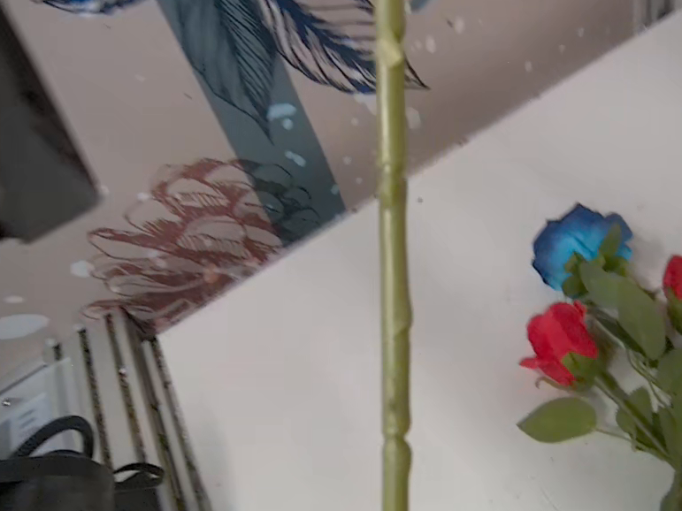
Ranking the point at (x=302, y=408) and the point at (x=574, y=469) by distance from the camera, which comes out farther?
(1) the point at (x=302, y=408)
(2) the point at (x=574, y=469)
-> 1
Ranking the point at (x=45, y=30) and the point at (x=563, y=414) by distance from the camera, which comes out farther?
(1) the point at (x=45, y=30)
(2) the point at (x=563, y=414)
-> 1
Ranking the point at (x=130, y=438) and the point at (x=233, y=255) by distance from the camera, which comes out farther?
(1) the point at (x=233, y=255)
(2) the point at (x=130, y=438)
-> 1
Can you tell how far the point at (x=159, y=155) is from the camera?
(1) 61.5 cm
(2) 30.9 cm
(3) 7.8 cm
(4) 15.5 cm
-> 1
